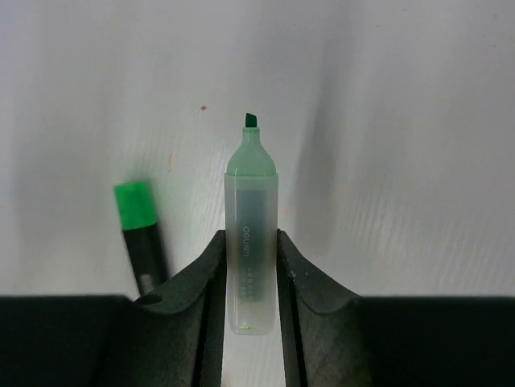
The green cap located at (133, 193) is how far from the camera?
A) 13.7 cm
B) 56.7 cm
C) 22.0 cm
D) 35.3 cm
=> C) 22.0 cm
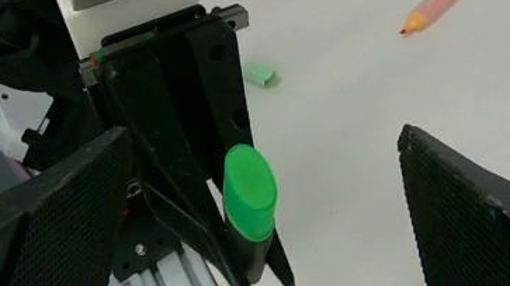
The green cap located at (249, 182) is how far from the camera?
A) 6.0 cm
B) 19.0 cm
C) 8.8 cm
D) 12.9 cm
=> B) 19.0 cm
